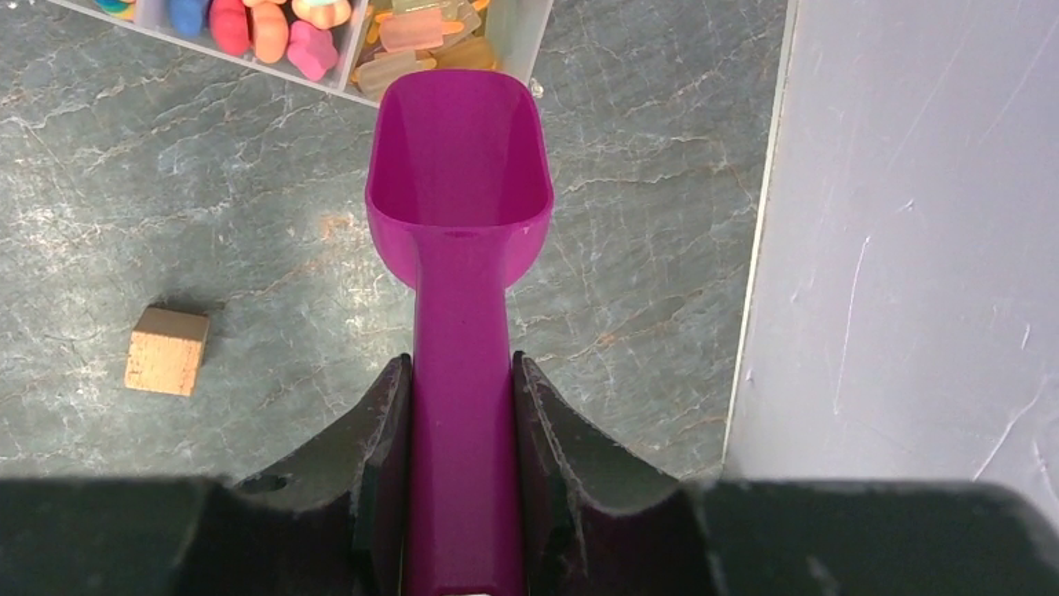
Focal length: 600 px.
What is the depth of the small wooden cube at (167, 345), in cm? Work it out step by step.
Actual size ≈ 3.8 cm
Edge pixels: (160, 391), (173, 311)
Apparent size = sqrt((173 - 160)^2 + (391 - 311)^2) = 81 px
Distance = focal length * actual size / apparent size = 600 * 3.8 / 81 = 28.1 cm
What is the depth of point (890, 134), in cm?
33.0
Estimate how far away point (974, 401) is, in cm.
30.2
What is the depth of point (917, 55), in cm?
30.9
